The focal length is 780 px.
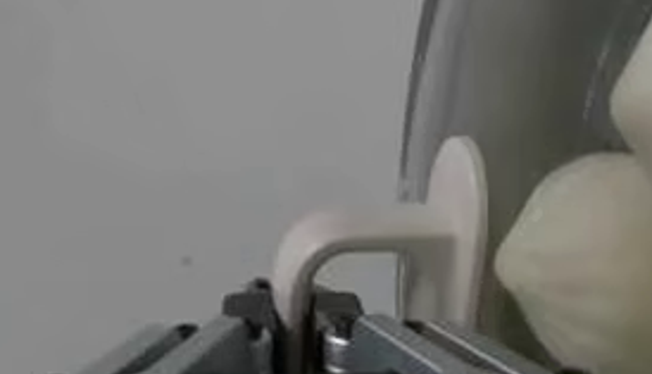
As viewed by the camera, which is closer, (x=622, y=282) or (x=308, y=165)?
(x=622, y=282)

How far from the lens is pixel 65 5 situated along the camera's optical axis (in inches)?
18.52

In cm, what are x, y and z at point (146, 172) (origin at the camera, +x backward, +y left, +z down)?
(-49.9, 11.7, -0.9)

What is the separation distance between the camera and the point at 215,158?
0.501 metres

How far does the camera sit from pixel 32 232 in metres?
0.500

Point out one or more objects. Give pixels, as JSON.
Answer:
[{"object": "cream handle", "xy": [393, 241]}]

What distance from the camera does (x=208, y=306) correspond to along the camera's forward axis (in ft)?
1.719

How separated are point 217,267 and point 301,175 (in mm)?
83

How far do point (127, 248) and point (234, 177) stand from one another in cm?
8.5

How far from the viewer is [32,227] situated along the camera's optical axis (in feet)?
1.638

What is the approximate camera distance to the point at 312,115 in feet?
1.649

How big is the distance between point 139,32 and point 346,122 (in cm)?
14.4

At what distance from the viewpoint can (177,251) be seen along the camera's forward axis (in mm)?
513

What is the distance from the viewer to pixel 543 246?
0.262 meters

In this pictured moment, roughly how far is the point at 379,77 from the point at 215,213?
0.137 m

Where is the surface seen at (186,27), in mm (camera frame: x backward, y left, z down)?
(-481, 88, -100)
